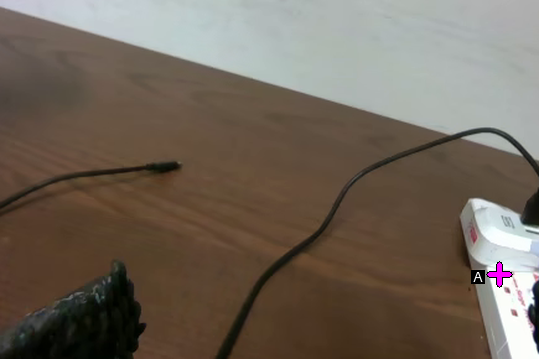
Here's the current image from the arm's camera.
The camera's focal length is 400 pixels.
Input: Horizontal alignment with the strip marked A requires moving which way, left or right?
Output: Right
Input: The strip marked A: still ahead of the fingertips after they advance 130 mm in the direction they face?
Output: Yes
